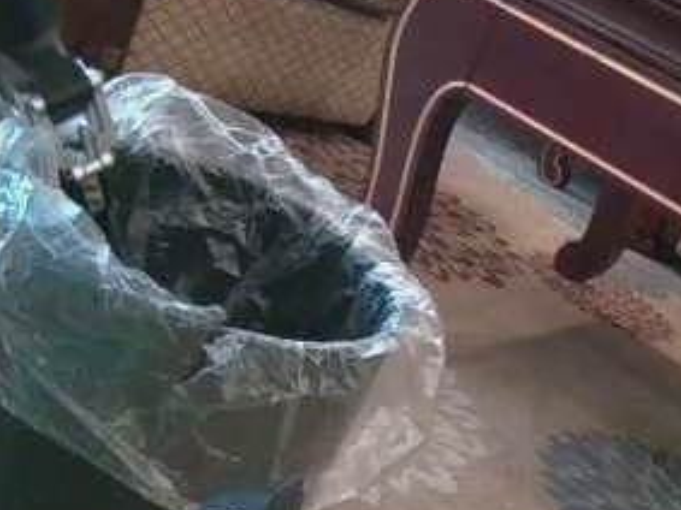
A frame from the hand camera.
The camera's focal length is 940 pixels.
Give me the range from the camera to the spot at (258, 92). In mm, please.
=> Approximately 1621 mm.
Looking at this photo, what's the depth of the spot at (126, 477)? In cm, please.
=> Depth: 42.8 cm.
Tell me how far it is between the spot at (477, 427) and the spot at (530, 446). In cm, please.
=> Estimated: 6.5 cm.
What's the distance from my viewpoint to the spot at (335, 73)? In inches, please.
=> 68.0 in.
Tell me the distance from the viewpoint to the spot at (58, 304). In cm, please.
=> It's 40.7 cm away.
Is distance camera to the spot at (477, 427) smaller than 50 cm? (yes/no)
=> no
